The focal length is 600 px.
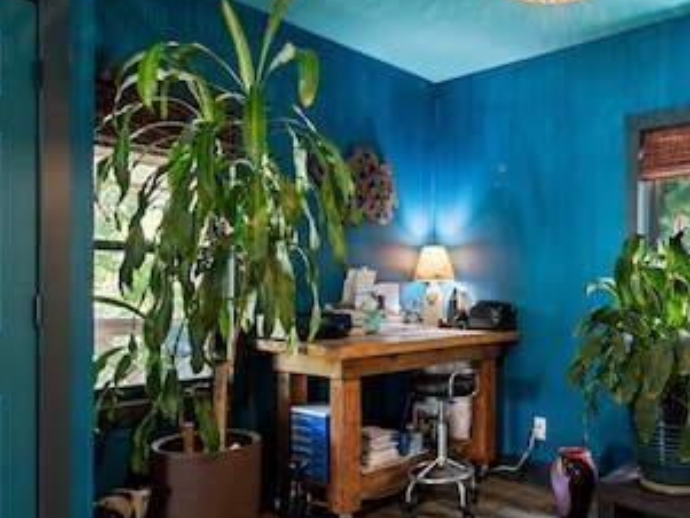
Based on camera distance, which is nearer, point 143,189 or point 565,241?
point 143,189

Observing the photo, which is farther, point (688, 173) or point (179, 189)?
point (688, 173)

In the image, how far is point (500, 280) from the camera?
391 centimetres

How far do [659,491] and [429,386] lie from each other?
1254mm

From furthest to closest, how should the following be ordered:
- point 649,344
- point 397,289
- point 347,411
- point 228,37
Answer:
point 397,289 > point 228,37 > point 347,411 > point 649,344

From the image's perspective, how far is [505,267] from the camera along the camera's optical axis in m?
3.89

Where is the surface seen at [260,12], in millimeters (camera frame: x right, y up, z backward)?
(-401, 1333, -3581)

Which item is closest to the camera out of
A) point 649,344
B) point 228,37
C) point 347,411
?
point 649,344

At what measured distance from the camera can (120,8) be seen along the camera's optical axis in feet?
10.3

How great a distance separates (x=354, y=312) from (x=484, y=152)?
1472 millimetres

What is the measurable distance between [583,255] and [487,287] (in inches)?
29.8

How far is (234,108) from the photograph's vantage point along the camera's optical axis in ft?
11.7

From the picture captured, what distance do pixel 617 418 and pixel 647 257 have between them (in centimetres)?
110

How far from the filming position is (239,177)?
2.57 meters

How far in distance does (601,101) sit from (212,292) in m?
2.47

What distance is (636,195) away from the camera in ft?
10.5

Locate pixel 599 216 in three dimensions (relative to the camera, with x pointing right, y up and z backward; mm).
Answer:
(1533, 254, -3387)

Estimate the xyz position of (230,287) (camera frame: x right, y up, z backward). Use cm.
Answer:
(-40, -12, -248)

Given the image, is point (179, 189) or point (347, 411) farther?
point (347, 411)

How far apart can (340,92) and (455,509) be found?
2.58 metres

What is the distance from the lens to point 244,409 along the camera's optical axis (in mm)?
3376

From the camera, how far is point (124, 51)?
3144 millimetres

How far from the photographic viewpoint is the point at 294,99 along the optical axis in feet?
12.4
